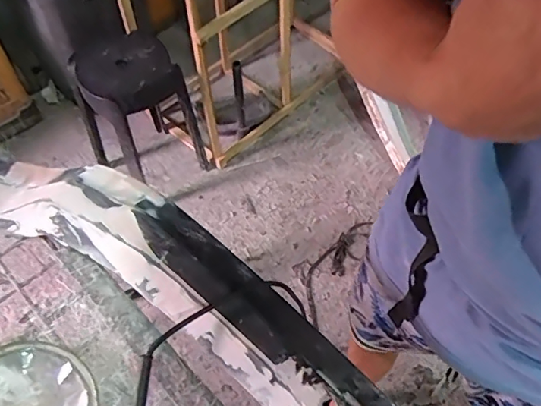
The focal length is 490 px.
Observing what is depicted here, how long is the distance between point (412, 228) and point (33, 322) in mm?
429

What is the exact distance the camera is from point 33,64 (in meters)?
1.92

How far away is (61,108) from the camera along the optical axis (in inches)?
74.68

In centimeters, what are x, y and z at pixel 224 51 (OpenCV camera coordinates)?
(-17.8, -58.4, 195.9)

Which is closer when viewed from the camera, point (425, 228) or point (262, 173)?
point (425, 228)

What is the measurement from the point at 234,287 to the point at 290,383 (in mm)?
116

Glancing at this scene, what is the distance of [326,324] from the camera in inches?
53.05

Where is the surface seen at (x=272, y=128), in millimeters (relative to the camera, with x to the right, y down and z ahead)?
(10, -268, 1809)

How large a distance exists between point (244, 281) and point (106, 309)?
167 mm

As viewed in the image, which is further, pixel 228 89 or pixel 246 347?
pixel 228 89

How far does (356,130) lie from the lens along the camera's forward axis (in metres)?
1.75

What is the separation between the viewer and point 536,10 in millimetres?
131

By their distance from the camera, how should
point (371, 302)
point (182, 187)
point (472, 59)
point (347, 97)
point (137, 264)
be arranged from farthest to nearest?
point (347, 97) → point (182, 187) → point (371, 302) → point (137, 264) → point (472, 59)

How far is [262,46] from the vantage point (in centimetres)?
209.3

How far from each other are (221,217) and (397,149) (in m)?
0.60

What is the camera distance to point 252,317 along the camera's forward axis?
0.50 m

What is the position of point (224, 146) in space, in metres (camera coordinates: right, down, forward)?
(-0.157, -0.194, 1.720)

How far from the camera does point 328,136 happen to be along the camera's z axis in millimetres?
1798

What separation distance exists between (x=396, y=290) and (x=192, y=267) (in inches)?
9.80

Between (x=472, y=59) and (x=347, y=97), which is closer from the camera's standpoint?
(x=472, y=59)

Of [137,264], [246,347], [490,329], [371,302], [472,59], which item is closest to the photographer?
[472,59]

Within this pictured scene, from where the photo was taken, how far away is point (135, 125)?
1.85 m

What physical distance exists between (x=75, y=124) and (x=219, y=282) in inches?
59.48
